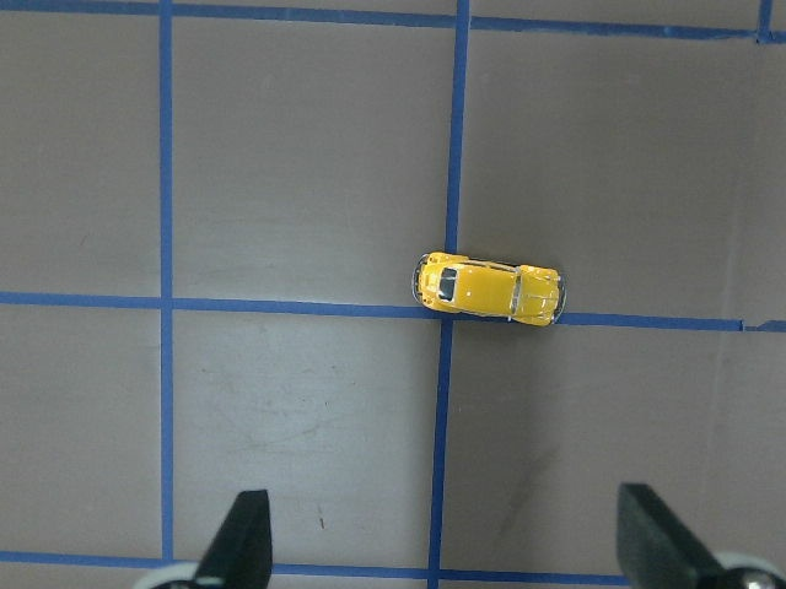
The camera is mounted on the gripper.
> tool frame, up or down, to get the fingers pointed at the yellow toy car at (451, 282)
up
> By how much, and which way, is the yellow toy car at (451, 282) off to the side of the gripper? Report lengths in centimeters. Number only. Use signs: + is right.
+2.9
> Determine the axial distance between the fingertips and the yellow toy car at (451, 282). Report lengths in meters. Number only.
0.299
